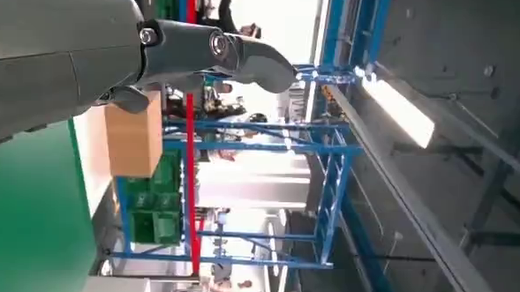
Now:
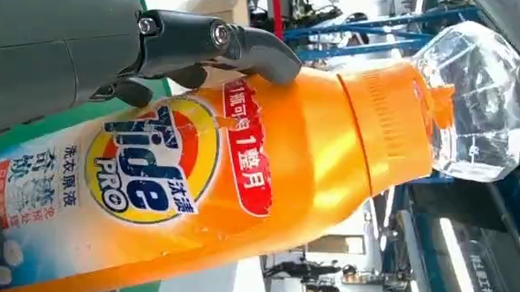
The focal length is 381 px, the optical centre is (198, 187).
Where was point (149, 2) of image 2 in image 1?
hidden
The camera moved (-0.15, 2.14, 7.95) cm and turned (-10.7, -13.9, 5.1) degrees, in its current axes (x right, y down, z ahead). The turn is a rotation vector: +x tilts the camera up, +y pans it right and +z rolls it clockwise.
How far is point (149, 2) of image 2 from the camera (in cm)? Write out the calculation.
Same point in image 1: hidden, so can't triangulate
Depth by eye ≈ 73.1 cm
